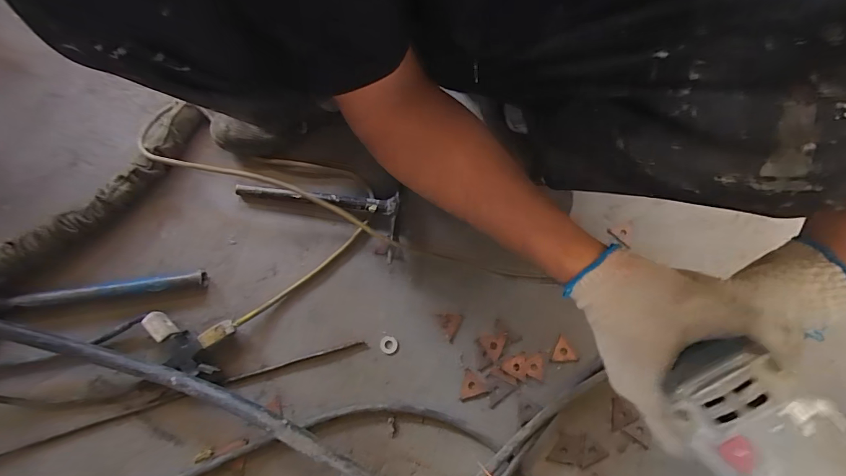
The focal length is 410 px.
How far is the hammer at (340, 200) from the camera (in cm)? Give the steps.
Opposite edges: (235, 193), (399, 203)
True span across the view: about 23.8 cm
Apparent span = sqrt((399 - 235)^2 + (203 - 193)^2) = 164 px
Distance = focal length * true span / apparent span = 410 * 23.8 / 164 = 59.5 cm
